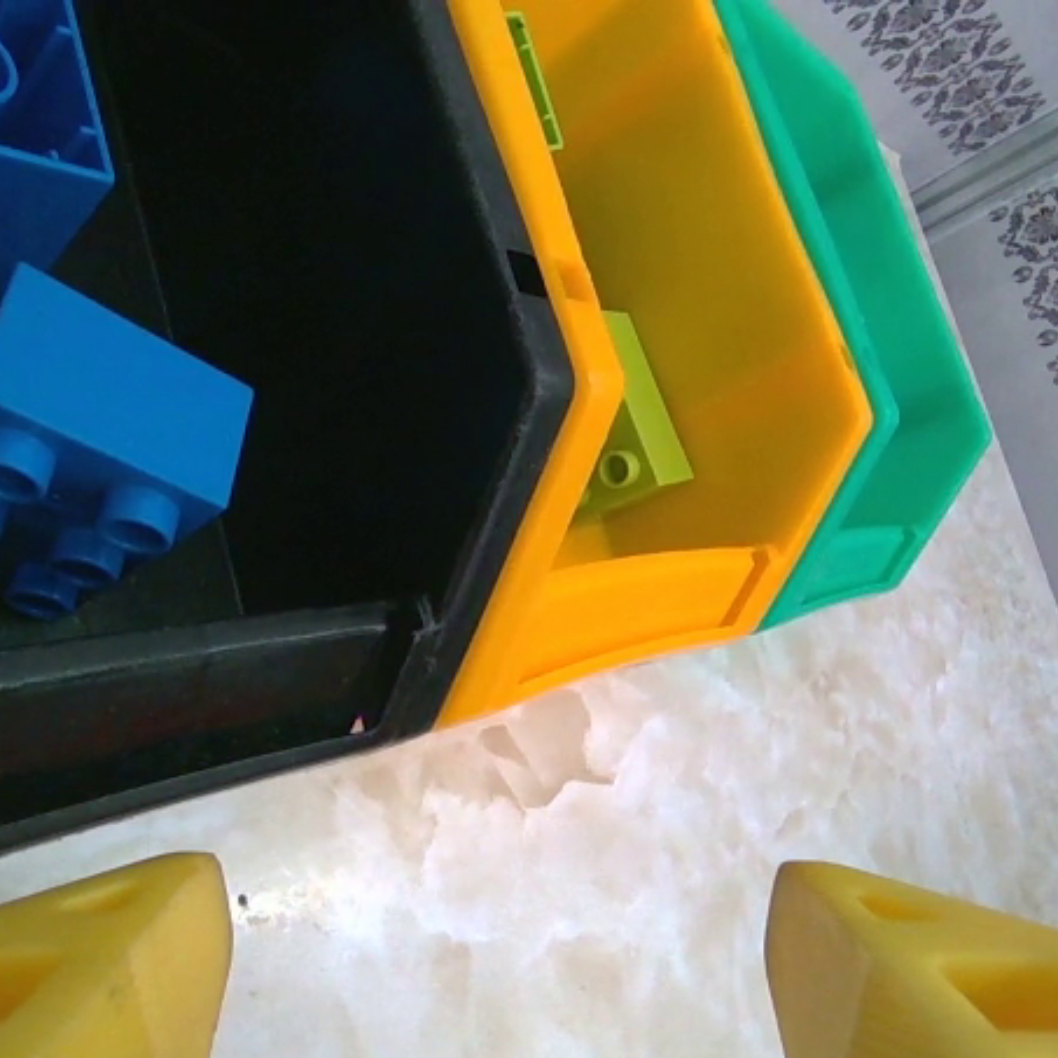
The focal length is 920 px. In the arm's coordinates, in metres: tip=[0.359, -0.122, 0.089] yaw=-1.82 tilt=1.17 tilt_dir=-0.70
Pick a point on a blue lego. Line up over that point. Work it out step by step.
Blue lego: at (82, 449)
Going straight down, the gripper lands at: (141, 960)
Offset right in the picture ≈ -0.042 m
Offset up in the picture ≈ 0.048 m
Picture right, in the arm's axes = (cos(yaw), sin(yaw)) = (cos(-1.82), sin(-1.82)) = (-0.247, -0.969)
Picture up, in the arm's axes = (-sin(yaw), cos(yaw)) = (0.969, -0.247)
Move = offset right × picture right + offset up × picture up = -0.042 × (-0.247, -0.969) + 0.048 × (0.969, -0.247) = (0.057, 0.029) m
Goal = tip + move = (0.359, -0.122) + (0.057, 0.029) = (0.416, -0.093) m
Distance to move = √(0.057² + 0.029²) = 0.064 m
Lined up before moving (within 0.02 m)? 0.064 ≥ 0.02, so no
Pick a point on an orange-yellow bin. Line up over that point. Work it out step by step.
Orange-yellow bin: at (664, 181)
Going straight down, the gripper lands at: (141, 960)
Offset right in the picture ≈ 0.072 m
Offset up in the picture ≈ 0.190 m
Picture right, in the arm's axes = (cos(yaw), sin(yaw)) = (cos(-1.82), sin(-1.82)) = (-0.247, -0.969)
Picture up, in the arm's axes = (-sin(yaw), cos(yaw)) = (0.969, -0.247)
Move = offset right × picture right + offset up × picture up = 0.072 × (-0.247, -0.969) + 0.190 × (0.969, -0.247) = (0.166, -0.117) m
Goal = tip + move = (0.359, -0.122) + (0.166, -0.117) = (0.525, -0.239) m
Distance to move = √(0.166² + (-0.117)²) = 0.203 m
Lined up before moving (within 0.02 m)? 0.203 ≥ 0.02, so no
